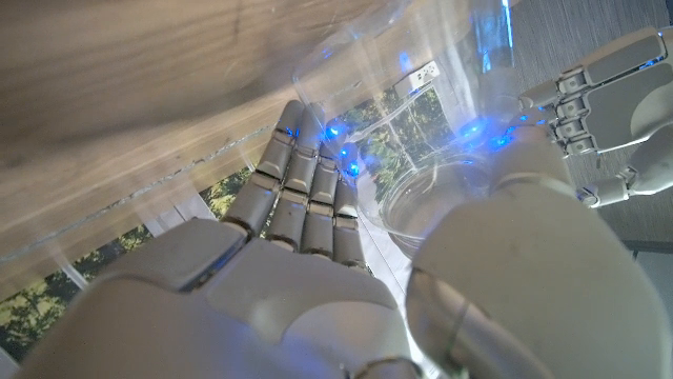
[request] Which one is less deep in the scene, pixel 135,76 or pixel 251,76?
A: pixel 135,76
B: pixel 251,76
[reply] A
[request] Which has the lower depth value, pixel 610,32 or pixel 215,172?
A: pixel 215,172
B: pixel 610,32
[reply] A
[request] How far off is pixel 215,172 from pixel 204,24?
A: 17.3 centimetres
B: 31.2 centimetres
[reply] B
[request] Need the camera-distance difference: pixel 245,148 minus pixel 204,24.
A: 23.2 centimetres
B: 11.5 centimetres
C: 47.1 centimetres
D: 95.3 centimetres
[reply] A
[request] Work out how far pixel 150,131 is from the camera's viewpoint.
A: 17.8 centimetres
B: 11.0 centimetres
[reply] B
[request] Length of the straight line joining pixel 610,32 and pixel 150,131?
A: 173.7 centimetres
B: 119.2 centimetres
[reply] A
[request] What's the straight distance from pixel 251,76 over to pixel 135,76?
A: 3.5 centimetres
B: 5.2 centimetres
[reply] B
